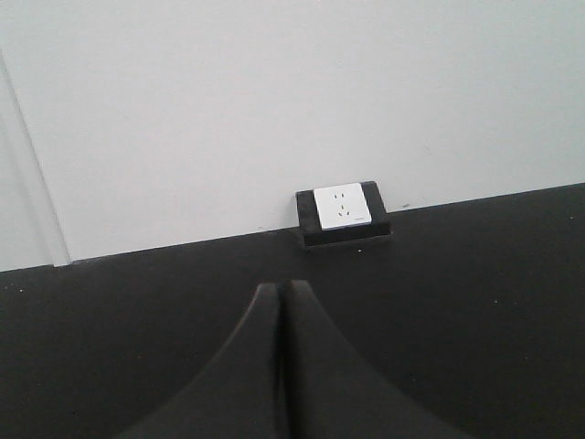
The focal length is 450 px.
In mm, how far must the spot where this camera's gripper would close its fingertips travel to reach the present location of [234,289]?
538

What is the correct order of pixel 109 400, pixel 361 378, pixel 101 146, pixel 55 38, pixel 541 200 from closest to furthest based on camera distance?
1. pixel 361 378
2. pixel 109 400
3. pixel 55 38
4. pixel 101 146
5. pixel 541 200

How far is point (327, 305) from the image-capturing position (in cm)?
57.8

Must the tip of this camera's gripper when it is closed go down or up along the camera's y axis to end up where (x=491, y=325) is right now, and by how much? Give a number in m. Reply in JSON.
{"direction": "down", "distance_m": 0.112}

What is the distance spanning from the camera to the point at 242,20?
0.690 meters

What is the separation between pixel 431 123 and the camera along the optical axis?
2.568ft

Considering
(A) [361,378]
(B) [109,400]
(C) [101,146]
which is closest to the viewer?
(A) [361,378]

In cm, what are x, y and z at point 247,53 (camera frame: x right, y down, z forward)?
(-6.1, -22.9, 70.8)

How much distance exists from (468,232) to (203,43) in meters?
0.513

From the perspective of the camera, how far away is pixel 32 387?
1.666ft

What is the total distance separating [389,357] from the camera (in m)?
0.478

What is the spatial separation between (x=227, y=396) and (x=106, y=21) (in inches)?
28.45

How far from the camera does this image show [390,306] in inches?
22.06

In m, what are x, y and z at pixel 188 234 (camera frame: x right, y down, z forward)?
(-0.178, 0.066, 0.815)

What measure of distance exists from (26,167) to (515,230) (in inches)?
31.17

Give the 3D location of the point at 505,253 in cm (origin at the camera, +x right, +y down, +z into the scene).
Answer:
(31.3, 8.0, 64.5)

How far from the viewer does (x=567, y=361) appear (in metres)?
0.440

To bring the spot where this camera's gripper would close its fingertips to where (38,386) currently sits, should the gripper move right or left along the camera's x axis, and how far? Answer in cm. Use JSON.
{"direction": "left", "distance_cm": 28.1}

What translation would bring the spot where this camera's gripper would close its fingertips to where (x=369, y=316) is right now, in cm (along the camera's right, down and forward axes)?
(10.2, 11.4, 42.5)

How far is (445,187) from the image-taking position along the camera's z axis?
2.728 ft

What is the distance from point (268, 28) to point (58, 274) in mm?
535

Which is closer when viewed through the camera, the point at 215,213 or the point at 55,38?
the point at 55,38

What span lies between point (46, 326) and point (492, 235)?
2.189 ft

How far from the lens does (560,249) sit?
63.8 cm

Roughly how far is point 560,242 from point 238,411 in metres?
0.717

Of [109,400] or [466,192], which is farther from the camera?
[466,192]

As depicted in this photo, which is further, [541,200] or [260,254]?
[541,200]
